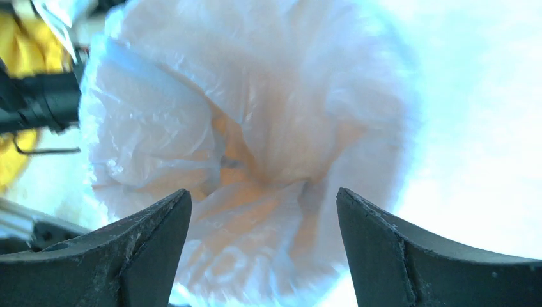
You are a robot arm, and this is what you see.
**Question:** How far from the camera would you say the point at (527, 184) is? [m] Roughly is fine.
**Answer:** 0.34 m

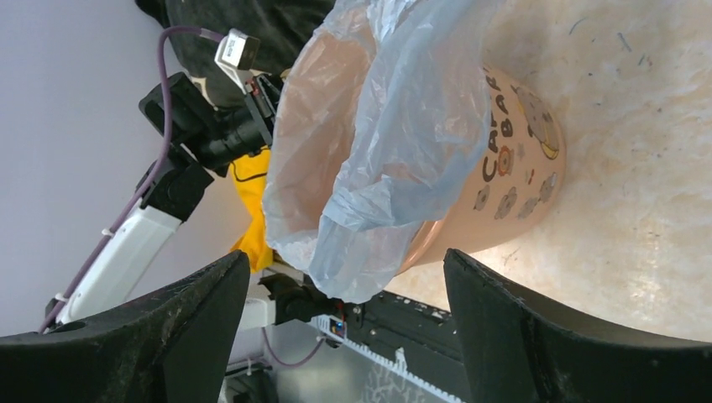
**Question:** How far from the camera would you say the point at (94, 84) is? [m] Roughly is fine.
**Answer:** 0.71 m

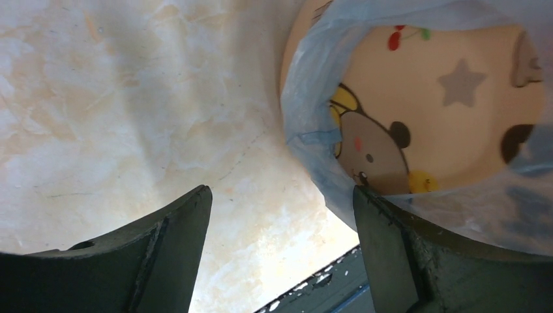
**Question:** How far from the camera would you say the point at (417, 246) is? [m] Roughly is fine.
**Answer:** 0.08 m

